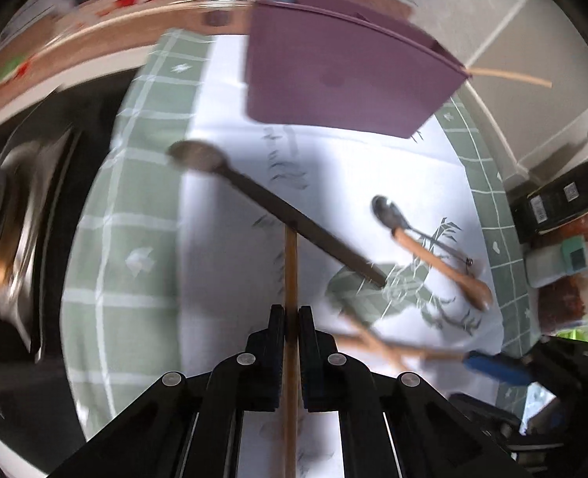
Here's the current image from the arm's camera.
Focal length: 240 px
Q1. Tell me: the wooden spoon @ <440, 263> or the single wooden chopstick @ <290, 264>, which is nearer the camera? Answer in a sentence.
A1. The single wooden chopstick is in front.

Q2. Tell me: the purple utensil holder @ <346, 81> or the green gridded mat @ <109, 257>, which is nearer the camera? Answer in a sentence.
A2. The green gridded mat is in front.

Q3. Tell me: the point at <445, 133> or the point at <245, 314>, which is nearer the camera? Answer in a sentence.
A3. The point at <245, 314> is in front.

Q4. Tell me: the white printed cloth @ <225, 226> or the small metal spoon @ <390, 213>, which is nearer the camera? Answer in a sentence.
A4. The white printed cloth is in front.

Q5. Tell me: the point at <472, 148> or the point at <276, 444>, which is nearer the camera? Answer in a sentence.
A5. The point at <276, 444> is in front.

